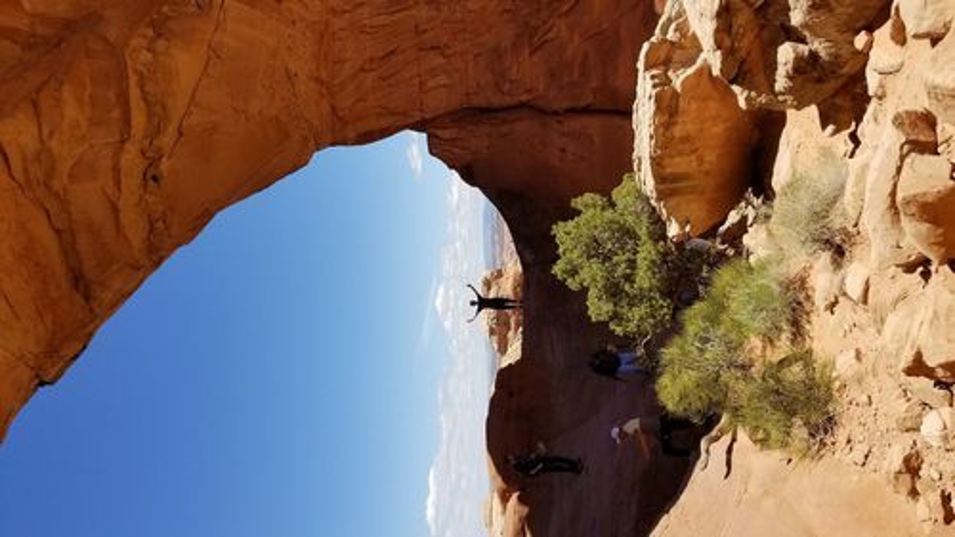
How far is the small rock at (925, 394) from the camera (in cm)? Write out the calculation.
Edge pixels: (904, 379), (954, 401)
Physical span: about 41.6 cm
Apparent span = sqrt((954 - 904)^2 + (401 - 379)^2) = 55 px
Focal length: about 820 px
Depth = focal length * physical span / apparent span = 820 * 41.6 / 55 = 620.2 cm
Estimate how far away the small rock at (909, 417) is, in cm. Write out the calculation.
Edge pixels: (897, 429), (927, 405)
Physical span: about 30.4 cm
Apparent span = sqrt((927 - 897)^2 + (429 - 405)^2) = 38 px
Depth = focal length * physical span / apparent span = 820 * 30.4 / 38 = 656.0 cm
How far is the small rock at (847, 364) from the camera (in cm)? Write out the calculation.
Edge pixels: (847, 350), (847, 377)
Physical span: about 24.9 cm
Apparent span = 377 - 350 = 27 px
Depth = focal length * physical span / apparent span = 820 * 24.9 / 27 = 756.2 cm
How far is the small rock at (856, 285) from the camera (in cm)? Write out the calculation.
Edge pixels: (859, 262), (854, 301)
Physical span: about 34.1 cm
Apparent span = sqrt((859 - 854)^2 + (301 - 262)^2) = 39 px
Depth = focal length * physical span / apparent span = 820 * 34.1 / 39 = 717.0 cm
